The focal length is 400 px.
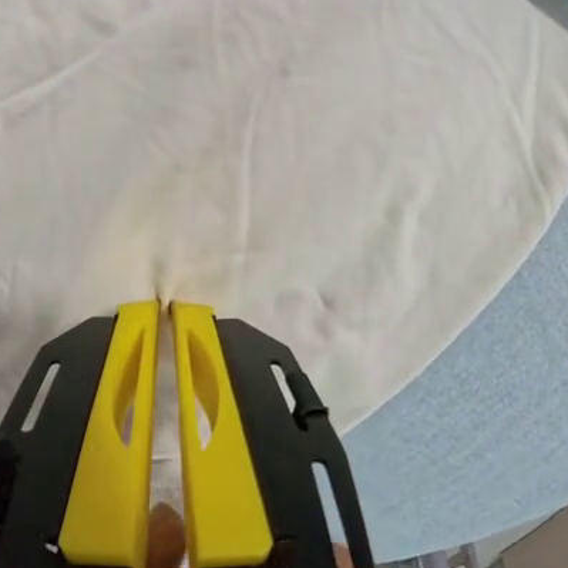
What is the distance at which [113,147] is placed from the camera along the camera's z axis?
0.523 ft

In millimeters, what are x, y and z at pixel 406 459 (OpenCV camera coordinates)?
(85, 109, 244)

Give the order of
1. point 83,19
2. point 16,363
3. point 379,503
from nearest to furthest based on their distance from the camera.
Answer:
point 83,19
point 16,363
point 379,503

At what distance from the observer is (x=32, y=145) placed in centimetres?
15.4

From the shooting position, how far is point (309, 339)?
0.663ft

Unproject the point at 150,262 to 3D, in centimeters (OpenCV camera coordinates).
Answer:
(-6.3, -1.1, 18.3)

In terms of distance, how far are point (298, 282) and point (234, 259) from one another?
3.2 cm

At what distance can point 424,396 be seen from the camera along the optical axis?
22.8 cm

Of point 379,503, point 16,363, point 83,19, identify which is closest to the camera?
point 83,19

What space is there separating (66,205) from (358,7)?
0.522ft

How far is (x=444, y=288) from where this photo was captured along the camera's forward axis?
0.200 m

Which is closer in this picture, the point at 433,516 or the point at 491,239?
the point at 491,239

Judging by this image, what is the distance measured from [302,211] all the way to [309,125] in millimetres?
38

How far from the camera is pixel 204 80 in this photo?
156mm

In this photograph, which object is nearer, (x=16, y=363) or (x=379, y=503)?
(x=16, y=363)

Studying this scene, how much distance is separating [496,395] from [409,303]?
0.315ft

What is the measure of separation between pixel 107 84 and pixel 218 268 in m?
0.098

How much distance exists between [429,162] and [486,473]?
0.217m

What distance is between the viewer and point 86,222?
169mm

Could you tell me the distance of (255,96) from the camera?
0.162 metres

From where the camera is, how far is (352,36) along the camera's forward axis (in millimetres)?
158

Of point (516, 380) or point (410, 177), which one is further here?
point (516, 380)

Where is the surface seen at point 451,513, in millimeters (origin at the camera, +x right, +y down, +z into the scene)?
(141, 167, 271)
